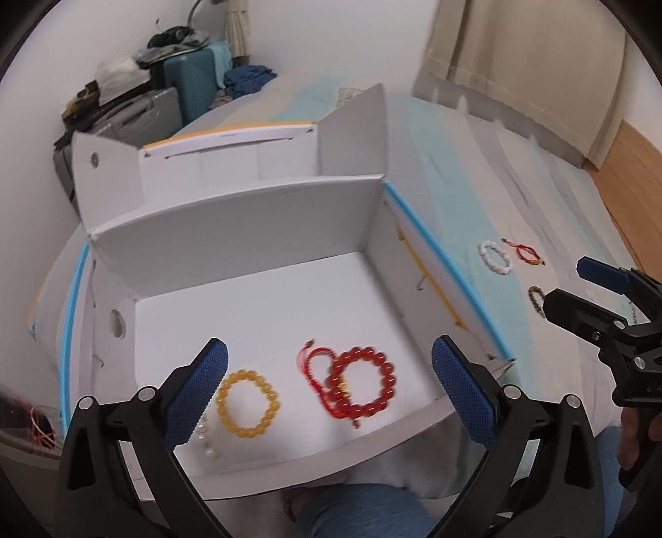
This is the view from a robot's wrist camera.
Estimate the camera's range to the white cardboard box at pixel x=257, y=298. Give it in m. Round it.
Approximately 0.29 meters.
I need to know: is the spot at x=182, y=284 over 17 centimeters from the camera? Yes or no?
Yes.
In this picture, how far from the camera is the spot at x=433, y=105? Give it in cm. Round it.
Approximately 92 centimeters.
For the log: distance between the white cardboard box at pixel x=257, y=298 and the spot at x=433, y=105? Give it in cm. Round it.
Approximately 116 centimeters.
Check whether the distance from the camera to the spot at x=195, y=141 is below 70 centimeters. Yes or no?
Yes.
